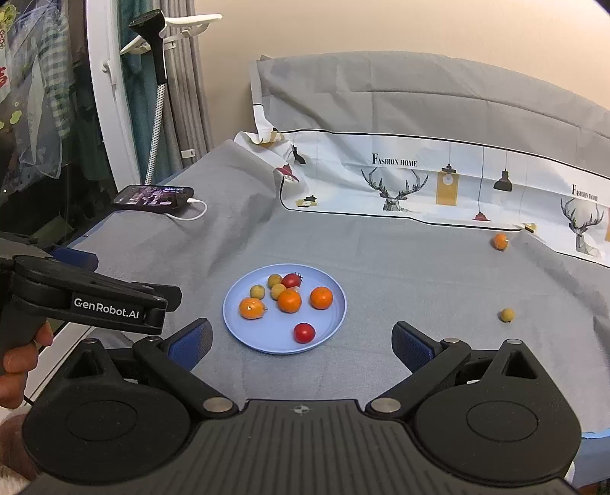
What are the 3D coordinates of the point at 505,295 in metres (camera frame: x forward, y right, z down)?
(0.459, 0.401, 0.079)

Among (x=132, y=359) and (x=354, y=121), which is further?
(x=354, y=121)

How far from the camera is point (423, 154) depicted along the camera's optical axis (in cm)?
69.6

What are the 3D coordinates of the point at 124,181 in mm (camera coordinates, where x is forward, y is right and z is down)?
(1059, -788, -327)

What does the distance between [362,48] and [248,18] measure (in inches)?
18.15

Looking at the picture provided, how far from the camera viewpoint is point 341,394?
35.0cm

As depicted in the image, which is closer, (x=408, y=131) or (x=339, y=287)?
(x=339, y=287)

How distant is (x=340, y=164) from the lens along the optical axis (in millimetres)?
789

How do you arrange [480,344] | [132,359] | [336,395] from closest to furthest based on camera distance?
[132,359]
[336,395]
[480,344]

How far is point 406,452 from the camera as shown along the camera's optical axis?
0.137ft

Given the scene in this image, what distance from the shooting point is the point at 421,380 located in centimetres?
6.7

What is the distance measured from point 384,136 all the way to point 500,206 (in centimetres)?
38.7

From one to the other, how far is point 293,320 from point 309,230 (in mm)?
281

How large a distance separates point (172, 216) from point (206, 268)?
113 millimetres

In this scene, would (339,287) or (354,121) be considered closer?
(339,287)

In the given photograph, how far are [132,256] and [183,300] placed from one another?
0.110 metres

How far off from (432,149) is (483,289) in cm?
40.6

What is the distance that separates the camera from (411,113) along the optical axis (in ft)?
2.174

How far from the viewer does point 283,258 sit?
595 millimetres

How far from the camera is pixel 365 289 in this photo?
1.683ft

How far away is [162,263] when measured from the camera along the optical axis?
1.380 feet

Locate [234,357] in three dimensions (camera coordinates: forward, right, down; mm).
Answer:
(402, -102, 153)

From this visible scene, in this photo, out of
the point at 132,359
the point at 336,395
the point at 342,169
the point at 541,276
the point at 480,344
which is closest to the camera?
the point at 132,359
